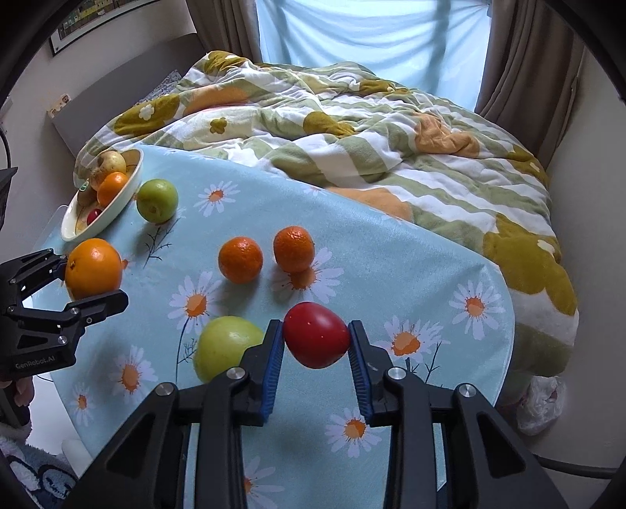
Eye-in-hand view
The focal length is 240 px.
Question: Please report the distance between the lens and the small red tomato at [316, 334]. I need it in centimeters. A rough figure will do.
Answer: Somewhere near 10 cm.

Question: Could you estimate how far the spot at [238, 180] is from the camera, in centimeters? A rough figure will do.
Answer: 26 cm from the camera.

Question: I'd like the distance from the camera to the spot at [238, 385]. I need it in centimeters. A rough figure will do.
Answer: Close to 7 cm.

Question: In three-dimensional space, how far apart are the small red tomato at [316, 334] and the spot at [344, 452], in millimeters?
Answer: Around 105 mm.

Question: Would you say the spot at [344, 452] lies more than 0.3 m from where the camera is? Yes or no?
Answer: no

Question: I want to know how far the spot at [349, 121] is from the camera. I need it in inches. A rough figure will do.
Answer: It's about 26 in away.

